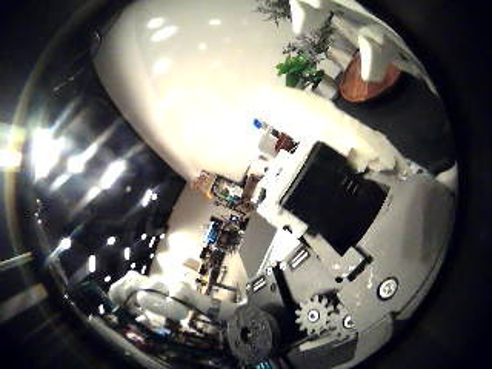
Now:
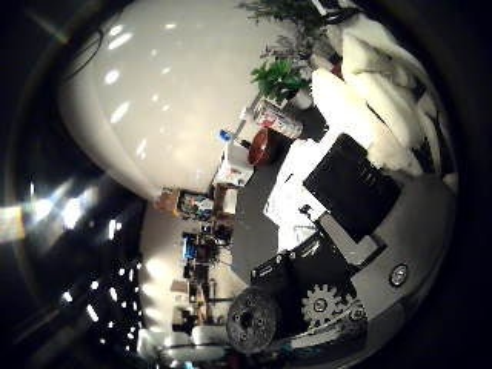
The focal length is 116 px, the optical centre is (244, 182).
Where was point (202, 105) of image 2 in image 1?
[241, 96]
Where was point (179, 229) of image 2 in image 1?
[208, 213]
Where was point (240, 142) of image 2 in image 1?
[271, 131]
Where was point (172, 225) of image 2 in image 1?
[204, 207]
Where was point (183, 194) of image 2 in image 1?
[218, 178]
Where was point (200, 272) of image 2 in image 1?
[216, 257]
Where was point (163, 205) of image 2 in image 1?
[199, 185]
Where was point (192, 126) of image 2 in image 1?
[233, 115]
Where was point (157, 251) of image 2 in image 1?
[183, 227]
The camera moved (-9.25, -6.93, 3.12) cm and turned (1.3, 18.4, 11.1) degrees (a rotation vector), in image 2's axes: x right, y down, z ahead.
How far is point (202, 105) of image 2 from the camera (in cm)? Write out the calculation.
Same point in image 1: (241, 96)
Lens distortion: too large to triangulate
Depth by eye ≈ 64.5 cm
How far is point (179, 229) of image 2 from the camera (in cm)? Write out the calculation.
Same point in image 1: (208, 213)
Lens distortion: too large to triangulate
Depth by eye ≈ 488.6 cm
